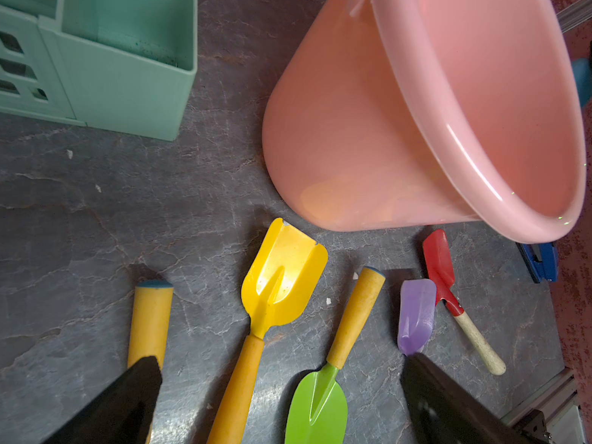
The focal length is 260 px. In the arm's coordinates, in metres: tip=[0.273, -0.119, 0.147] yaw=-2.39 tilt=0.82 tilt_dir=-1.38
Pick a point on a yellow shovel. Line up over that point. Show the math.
Yellow shovel: pixel (288, 267)
Where the gripper would land: (200, 317)
Gap right in the image: about 0.079 m
Gap up in the image: about 0.039 m
Image right, in the arm's axes = (cos(yaw), sin(yaw)) = (cos(-2.39), sin(-2.39)) = (-0.731, -0.683)
Image up, in the arm's axes = (-sin(yaw), cos(yaw)) = (0.683, -0.731)
Move = gap right * image right + gap up * image up = 0.079 * (-0.731, -0.683) + 0.039 * (0.683, -0.731) = (-0.031, -0.082) m
New position = tip + move = (0.273, -0.119) + (-0.031, -0.082) = (0.242, -0.201) m
Distance to move = sqrt((-0.031)^2 + (-0.082)^2) = 0.088 m
Already lined up (within 0.02 m)? 0.088 >= 0.02, so no
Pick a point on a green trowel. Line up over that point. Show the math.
Green trowel: pixel (318, 409)
Where the gripper would land: (200, 317)
Gap right in the image: about 0.118 m
Gap up in the image: about -0.089 m
Image right, in the arm's axes = (cos(yaw), sin(yaw)) = (cos(-2.39), sin(-2.39)) = (-0.731, -0.683)
Image up, in the arm's axes = (-sin(yaw), cos(yaw)) = (0.683, -0.731)
Move = gap right * image right + gap up * image up = 0.118 * (-0.731, -0.683) + (-0.089) * (0.683, -0.731) = (-0.147, -0.016) m
New position = tip + move = (0.273, -0.119) + (-0.147, -0.016) = (0.126, -0.135) m
Distance to move = sqrt((-0.147)^2 + (-0.016)^2) = 0.148 m
Already lined up (within 0.02 m)? 0.148 >= 0.02, so no
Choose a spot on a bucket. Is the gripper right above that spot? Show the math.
Bucket: pixel (424, 113)
Where the gripper would land: (200, 317)
Gap right in the image: about 0.039 m
Gap up in the image: about 0.087 m
Image right, in the arm's axes = (cos(yaw), sin(yaw)) = (cos(-2.39), sin(-2.39)) = (-0.731, -0.683)
Image up, in the arm's axes = (-sin(yaw), cos(yaw)) = (0.683, -0.731)
Move = gap right * image right + gap up * image up = 0.039 * (-0.731, -0.683) + 0.087 * (0.683, -0.731) = (0.031, -0.090) m
New position = tip + move = (0.273, -0.119) + (0.031, -0.090) = (0.304, -0.209) m
Distance to move = sqrt(0.031^2 + (-0.090)^2) = 0.095 m
Lined up (within 0.02 m)? 0.095 >= 0.02, so no
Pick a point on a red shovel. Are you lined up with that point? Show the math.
Red shovel: pixel (436, 250)
Where the gripper would land: (200, 317)
Gap right in the image: about 0.332 m
Gap up in the image: about 0.065 m
Image right, in the arm's axes = (cos(yaw), sin(yaw)) = (cos(-2.39), sin(-2.39)) = (-0.731, -0.683)
Image up, in the arm's axes = (-sin(yaw), cos(yaw)) = (0.683, -0.731)
Move = gap right * image right + gap up * image up = 0.332 * (-0.731, -0.683) + 0.065 * (0.683, -0.731) = (-0.198, -0.274) m
New position = tip + move = (0.273, -0.119) + (-0.198, -0.274) = (0.075, -0.393) m
Distance to move = sqrt((-0.198)^2 + (-0.274)^2) = 0.338 m
Lined up (within 0.02 m)? 0.338 >= 0.02, so no
